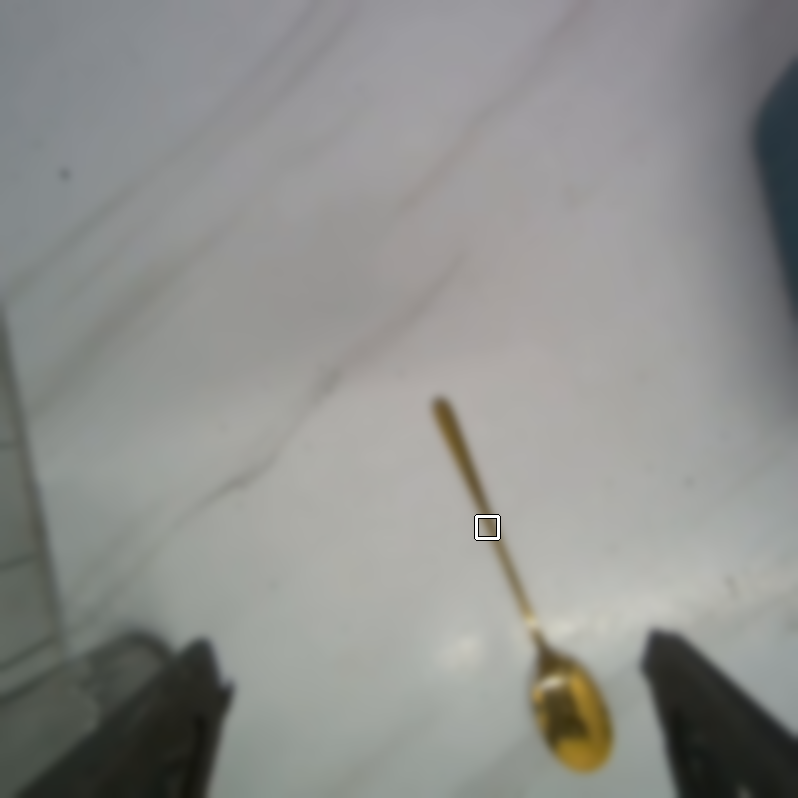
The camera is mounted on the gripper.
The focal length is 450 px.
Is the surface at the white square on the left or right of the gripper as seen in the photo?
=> Right
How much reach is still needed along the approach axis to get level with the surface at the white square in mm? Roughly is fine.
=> 146 mm
